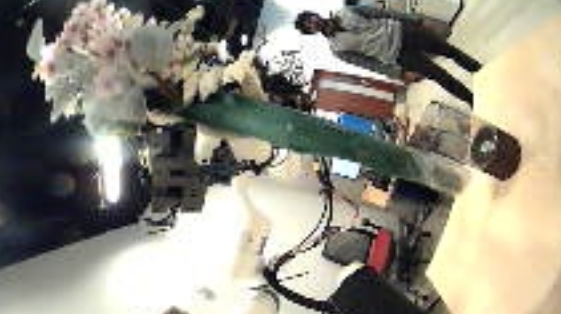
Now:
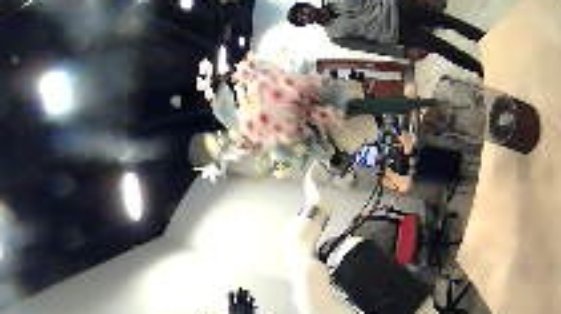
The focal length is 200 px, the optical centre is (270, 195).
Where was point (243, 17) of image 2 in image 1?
[249, 15]
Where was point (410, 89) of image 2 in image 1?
[401, 109]
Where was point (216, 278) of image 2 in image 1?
[187, 272]
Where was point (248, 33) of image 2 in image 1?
[252, 32]
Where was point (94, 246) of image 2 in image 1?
[67, 225]
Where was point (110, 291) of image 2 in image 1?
[78, 274]
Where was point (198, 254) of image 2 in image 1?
[171, 246]
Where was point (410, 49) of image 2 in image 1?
[407, 71]
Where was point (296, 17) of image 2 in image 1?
[302, 24]
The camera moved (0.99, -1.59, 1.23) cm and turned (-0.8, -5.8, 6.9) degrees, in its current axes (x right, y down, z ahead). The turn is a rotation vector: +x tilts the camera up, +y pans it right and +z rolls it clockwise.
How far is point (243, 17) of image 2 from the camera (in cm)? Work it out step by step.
Match in image 1: (249, 15)
Lens distortion: too large to triangulate
Estimated depth ≈ 377.7 cm
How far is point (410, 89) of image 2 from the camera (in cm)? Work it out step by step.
Match in image 1: (401, 109)
Lens distortion: too large to triangulate
Estimated depth ≈ 107.0 cm
